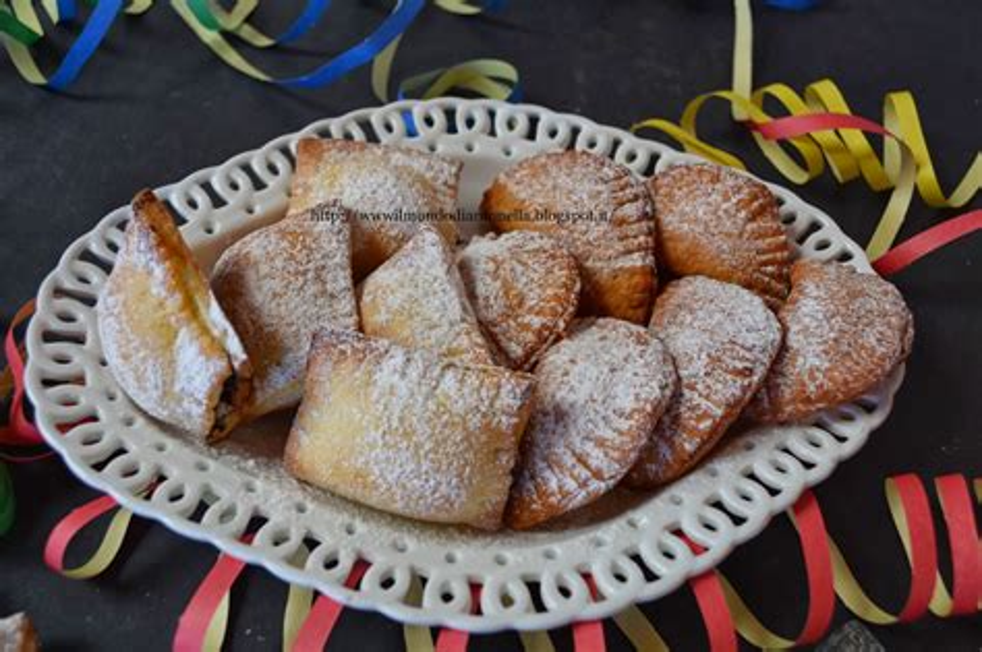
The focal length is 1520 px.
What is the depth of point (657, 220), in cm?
66.7
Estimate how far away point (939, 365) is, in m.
0.707
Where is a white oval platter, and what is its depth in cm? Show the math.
Location: (369, 535)
Opposite edges: (27, 348), (823, 479)
Size in the image = √((823 − 27)² + (479 − 348)²) = 807 px
Real size ≈ 30.5 cm
Depth = focal length × real size ÷ size in the image = 1520 × 30.5 ÷ 807 = 57.4 cm
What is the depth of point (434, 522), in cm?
57.4
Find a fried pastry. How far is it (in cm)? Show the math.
Location: (170, 330)
Opposite edges: (133, 199), (210, 439)
Size in the image = √((210 − 133)² + (439 − 199)²) = 252 px
Real size ≈ 9.7 cm
Depth = focal length × real size ÷ size in the image = 1520 × 9.7 ÷ 252 = 58.5 cm
